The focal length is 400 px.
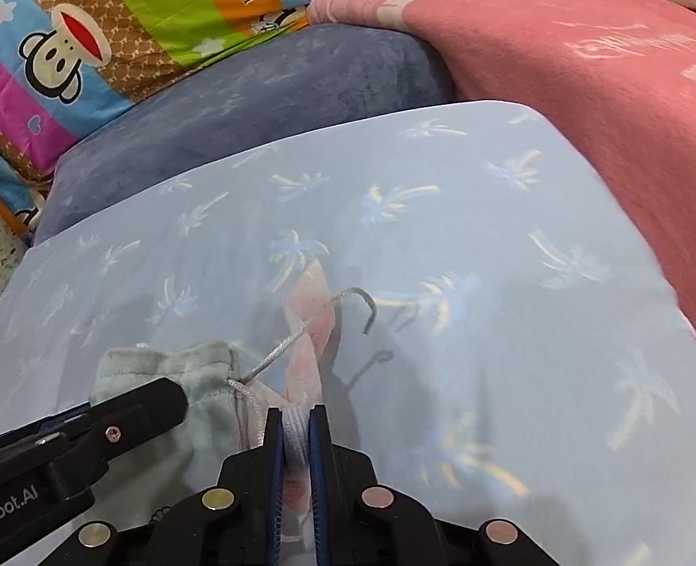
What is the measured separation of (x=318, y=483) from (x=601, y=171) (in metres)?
0.408

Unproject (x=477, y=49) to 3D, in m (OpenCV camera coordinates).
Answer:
(0.175, -0.304, 0.434)

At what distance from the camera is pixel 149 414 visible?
114 mm

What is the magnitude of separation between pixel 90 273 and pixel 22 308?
128 mm

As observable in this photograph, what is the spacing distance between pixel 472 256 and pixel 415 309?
4.8 centimetres

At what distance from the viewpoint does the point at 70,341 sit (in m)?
0.266

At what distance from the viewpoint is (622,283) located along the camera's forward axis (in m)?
0.182

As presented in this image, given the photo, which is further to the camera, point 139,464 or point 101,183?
point 101,183

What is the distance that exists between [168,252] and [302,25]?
0.790m

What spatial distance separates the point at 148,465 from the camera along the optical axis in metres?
0.121

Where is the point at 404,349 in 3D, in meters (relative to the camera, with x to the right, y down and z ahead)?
(0.028, 0.032, 0.191)

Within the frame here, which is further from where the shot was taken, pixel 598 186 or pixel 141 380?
pixel 598 186

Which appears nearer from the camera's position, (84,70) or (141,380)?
(141,380)

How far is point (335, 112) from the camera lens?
55.9 cm

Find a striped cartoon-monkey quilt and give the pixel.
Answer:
(90,10)

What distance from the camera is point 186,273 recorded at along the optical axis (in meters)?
0.274

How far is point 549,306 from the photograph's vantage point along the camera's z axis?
186 millimetres

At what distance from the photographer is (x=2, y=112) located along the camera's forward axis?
21.12 inches
